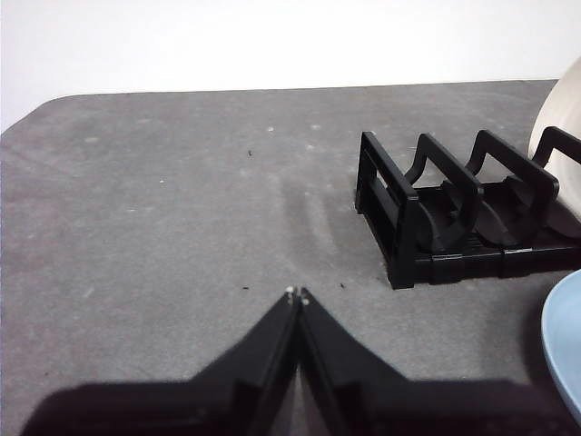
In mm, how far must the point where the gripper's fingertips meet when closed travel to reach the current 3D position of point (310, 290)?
176

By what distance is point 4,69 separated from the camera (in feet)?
2.317

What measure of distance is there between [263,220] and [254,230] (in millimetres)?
19

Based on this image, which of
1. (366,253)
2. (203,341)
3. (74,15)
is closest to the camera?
(203,341)

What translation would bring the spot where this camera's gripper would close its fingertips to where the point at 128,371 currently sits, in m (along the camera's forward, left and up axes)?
(0.115, 0.101, -0.065)

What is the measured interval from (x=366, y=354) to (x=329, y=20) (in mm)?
731

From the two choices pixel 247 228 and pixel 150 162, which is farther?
pixel 150 162

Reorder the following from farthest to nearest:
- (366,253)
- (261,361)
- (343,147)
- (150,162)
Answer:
(343,147)
(150,162)
(366,253)
(261,361)

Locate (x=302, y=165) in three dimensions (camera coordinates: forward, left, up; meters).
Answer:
(0.485, -0.006, 0.062)

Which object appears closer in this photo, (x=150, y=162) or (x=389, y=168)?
(x=389, y=168)

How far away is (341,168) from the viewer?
1.568 feet

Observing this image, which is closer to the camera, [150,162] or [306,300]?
[306,300]

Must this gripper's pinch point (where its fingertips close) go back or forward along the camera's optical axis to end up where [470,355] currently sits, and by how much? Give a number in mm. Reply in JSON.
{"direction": "forward", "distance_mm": 124}

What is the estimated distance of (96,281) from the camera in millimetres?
315

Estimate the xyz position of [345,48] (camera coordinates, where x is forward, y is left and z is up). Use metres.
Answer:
(0.743, -0.086, 0.305)

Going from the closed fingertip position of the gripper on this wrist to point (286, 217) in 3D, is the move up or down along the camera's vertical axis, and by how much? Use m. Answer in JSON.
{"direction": "up", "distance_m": 0.028}

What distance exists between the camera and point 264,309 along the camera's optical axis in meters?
0.290

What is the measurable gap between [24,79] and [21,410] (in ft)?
2.239

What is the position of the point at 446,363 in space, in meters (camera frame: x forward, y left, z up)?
(0.252, -0.091, -0.088)

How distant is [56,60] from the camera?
70.8cm

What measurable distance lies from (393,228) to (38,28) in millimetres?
701

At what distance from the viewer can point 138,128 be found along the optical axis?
587mm

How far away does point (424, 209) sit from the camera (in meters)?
0.350

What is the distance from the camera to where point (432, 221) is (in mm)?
336

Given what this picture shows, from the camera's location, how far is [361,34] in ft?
2.401

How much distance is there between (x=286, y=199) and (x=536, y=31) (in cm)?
64.6

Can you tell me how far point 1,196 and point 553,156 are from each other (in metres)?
0.540
